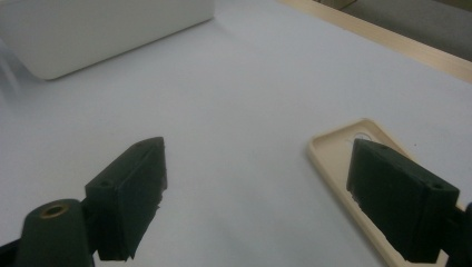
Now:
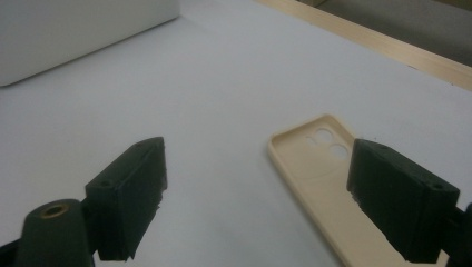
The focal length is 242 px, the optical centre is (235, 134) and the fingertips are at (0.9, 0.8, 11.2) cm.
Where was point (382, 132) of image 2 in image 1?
[421, 138]
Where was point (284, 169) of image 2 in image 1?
[326, 171]
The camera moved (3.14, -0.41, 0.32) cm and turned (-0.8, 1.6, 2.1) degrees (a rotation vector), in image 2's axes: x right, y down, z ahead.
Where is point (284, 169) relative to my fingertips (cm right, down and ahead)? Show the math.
Match in image 1: (326, 171)
Lens distortion: small
Corrected for the turn = (326, 171) rotated by (0.8, -1.6, -2.1) degrees = (319, 164)
Disparity in x = 319 - 284 = 35 px
Pixels from centre = 319 - 235 = 84 px
Depth = (focal length * move right - pixels from centre * move ahead) / disparity = (242 * 3.14 - 84 * 0.32) / 35 = (759.88 - 26.88) / 35 = 733 / 35 = 20.9 cm
Right of the camera = (x - centre x) * depth / focal length = (284 - 235) * 20.9 / 242 = 4.2 cm
Down from the camera = (y - centre y) * depth / focal length = (169 - 134) * 20.9 / 242 = 3.0 cm
From the fingertips = (right, down, depth) - fingertips = (4.2, 3.0, 20.9) - (0.9, 0.8, 11.2) = (3.3, 2.2, 9.7) cm
If I closed now, would that point be between the fingertips? no
